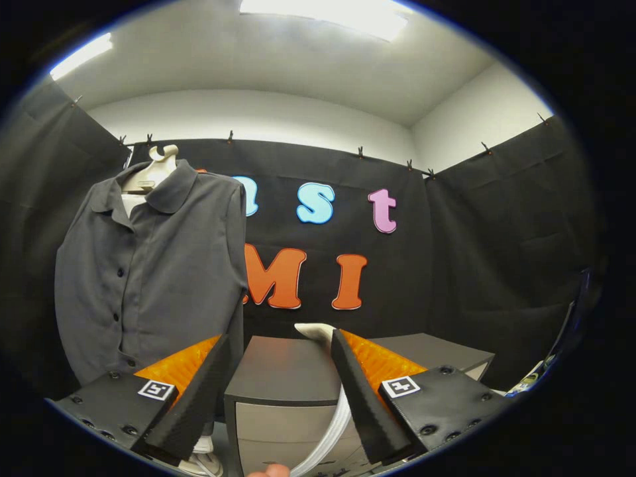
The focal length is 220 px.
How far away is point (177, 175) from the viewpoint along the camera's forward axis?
33.4cm

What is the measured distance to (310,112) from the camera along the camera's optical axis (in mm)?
1932

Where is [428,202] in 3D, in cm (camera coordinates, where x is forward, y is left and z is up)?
(135.9, -78.3, 28.9)

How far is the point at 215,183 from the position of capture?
379 mm

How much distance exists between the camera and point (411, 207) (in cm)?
127.2

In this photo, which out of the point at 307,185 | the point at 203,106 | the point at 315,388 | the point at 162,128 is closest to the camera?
the point at 315,388

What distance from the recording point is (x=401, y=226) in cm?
122.1

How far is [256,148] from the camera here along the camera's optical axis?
110.4 centimetres

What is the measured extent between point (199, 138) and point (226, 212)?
3.553ft

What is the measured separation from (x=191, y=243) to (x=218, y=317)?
149mm

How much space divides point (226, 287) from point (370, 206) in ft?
3.361

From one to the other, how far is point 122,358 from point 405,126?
10.432 ft

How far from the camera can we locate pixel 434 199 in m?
1.325

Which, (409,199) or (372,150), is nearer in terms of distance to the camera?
(409,199)

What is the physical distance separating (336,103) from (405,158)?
1064mm

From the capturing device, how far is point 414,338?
0.546 meters

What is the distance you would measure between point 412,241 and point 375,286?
394mm

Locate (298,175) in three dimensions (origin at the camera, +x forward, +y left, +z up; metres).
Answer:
(1.118, 0.095, 0.390)

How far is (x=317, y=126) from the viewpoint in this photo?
6.266 feet

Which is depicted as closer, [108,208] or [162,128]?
[108,208]

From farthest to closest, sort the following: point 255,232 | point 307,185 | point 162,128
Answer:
point 162,128, point 307,185, point 255,232

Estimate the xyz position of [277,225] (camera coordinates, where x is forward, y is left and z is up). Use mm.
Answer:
(1026, 193, 72)

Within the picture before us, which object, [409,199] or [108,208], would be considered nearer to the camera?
[108,208]
